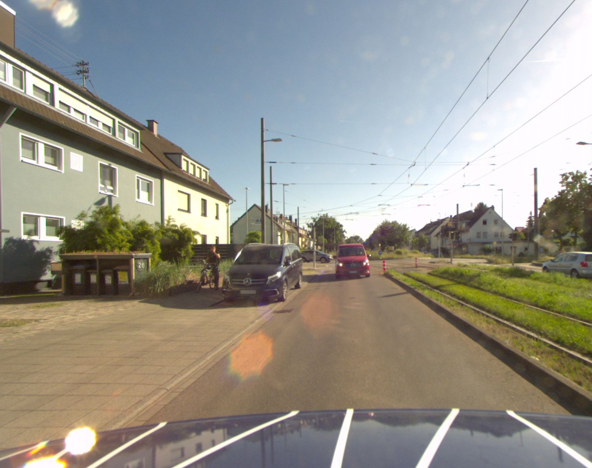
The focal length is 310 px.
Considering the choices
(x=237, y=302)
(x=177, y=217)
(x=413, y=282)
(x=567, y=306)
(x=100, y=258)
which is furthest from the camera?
(x=177, y=217)

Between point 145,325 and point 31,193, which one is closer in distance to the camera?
point 145,325

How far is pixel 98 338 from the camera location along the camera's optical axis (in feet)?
22.4

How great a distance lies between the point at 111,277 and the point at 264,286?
5.84 m

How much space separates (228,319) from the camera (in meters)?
8.23

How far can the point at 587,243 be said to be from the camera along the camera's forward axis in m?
20.0

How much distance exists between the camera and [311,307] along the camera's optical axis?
9408 millimetres

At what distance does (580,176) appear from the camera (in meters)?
39.4

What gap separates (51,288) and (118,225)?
3.93 m

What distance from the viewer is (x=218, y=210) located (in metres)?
30.1

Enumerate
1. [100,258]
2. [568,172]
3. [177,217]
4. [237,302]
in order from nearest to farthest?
[237,302] < [100,258] < [177,217] < [568,172]

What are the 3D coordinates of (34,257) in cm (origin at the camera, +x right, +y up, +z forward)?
(-961, -100, 1377)

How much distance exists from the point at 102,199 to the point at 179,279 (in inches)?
309

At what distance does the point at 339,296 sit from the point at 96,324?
6856mm

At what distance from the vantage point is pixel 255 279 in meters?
9.54

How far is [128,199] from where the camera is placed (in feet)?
61.9

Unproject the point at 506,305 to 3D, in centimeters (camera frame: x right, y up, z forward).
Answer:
(557, -188, 725)

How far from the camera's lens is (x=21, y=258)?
13307mm

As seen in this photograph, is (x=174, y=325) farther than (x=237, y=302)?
No

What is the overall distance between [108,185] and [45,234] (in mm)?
4224

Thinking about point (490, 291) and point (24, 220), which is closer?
point (490, 291)

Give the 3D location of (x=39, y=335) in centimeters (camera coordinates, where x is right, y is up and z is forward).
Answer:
(-499, -208, 717)

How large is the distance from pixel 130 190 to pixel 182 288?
9684 mm
